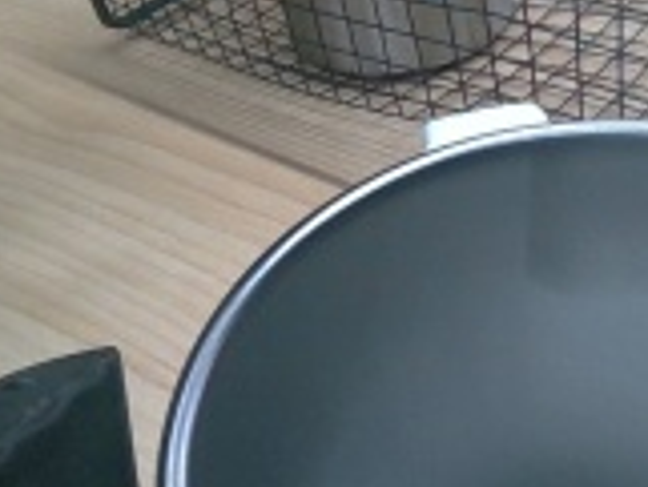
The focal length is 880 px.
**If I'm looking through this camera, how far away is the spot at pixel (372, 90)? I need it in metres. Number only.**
0.321

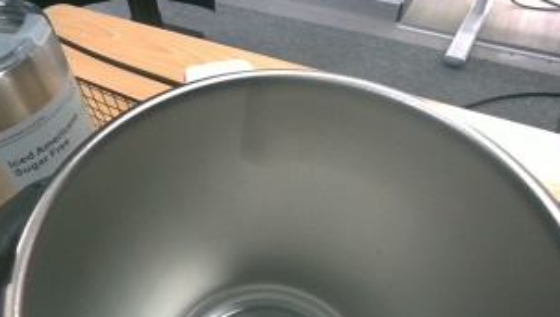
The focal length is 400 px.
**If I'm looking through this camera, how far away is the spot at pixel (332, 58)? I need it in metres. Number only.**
1.597

